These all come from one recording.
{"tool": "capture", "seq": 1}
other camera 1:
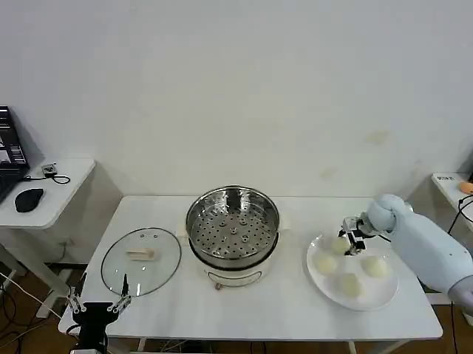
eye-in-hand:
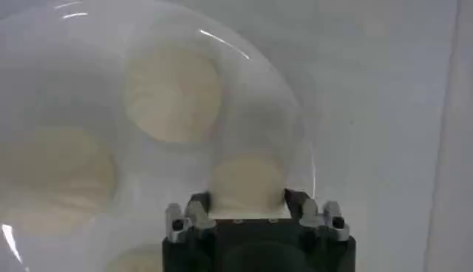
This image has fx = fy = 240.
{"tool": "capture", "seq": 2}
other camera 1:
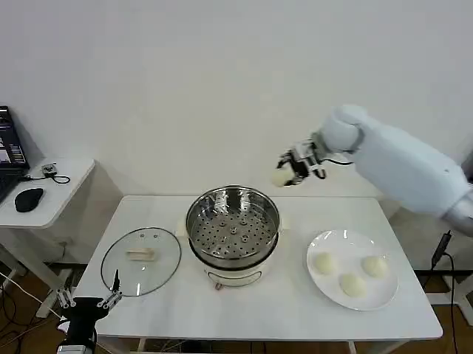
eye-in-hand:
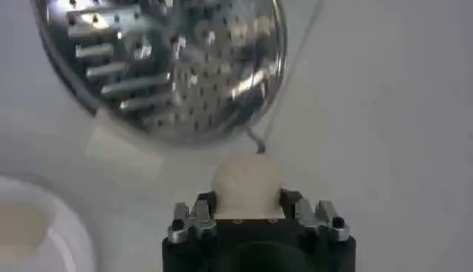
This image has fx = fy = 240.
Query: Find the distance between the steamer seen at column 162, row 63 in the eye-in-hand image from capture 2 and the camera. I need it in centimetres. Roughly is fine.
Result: 33 cm
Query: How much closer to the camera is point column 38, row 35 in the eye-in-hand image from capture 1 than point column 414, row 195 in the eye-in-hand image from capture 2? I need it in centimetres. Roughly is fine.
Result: 80 cm
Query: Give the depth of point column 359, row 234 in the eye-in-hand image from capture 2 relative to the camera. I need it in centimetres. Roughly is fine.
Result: 78 cm
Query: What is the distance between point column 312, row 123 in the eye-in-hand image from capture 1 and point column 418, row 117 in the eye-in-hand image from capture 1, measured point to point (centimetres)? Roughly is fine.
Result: 16 cm
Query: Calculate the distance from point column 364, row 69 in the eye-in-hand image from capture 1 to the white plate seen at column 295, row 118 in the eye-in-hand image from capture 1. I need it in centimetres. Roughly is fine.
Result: 12 cm
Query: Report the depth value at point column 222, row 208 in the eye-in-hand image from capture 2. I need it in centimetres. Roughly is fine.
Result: 19 cm
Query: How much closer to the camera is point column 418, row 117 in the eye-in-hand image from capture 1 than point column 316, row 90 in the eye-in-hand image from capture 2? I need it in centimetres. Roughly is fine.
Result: 40 cm
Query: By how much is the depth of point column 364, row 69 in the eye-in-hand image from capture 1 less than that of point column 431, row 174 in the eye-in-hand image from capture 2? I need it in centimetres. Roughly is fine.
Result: 77 cm
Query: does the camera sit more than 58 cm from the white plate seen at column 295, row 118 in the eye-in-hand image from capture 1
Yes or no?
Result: no
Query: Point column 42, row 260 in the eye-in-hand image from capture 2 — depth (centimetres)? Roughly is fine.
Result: 36 cm
